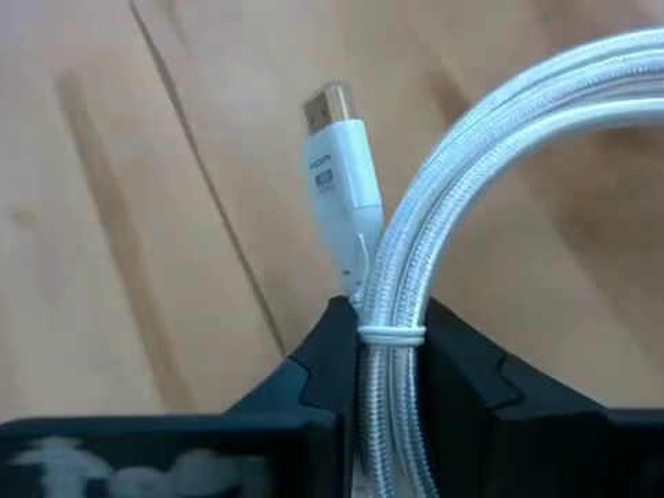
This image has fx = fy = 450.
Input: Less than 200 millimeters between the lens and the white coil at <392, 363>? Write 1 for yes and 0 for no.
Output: 1
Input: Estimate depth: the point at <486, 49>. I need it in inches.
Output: around 5.4 inches
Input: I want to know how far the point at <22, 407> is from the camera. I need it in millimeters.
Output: around 165 millimeters
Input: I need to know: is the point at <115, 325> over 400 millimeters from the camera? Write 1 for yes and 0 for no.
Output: 0
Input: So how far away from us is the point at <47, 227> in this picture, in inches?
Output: around 7.0 inches
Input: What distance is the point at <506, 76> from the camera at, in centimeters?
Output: around 13.2 centimeters
